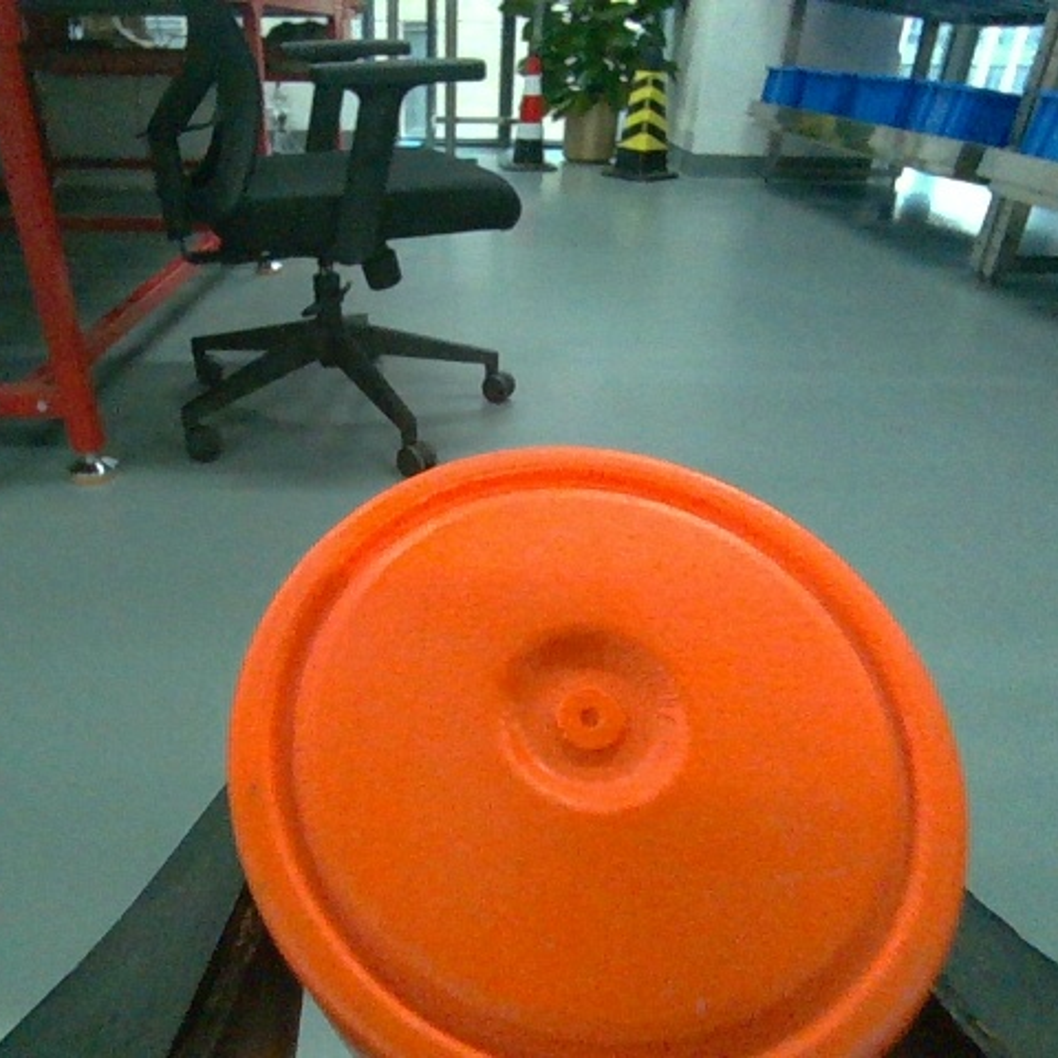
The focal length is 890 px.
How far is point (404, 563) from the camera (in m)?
0.07
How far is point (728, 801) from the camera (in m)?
0.06
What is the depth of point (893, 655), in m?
0.06
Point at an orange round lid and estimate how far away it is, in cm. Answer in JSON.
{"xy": [596, 776], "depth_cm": 6.4}
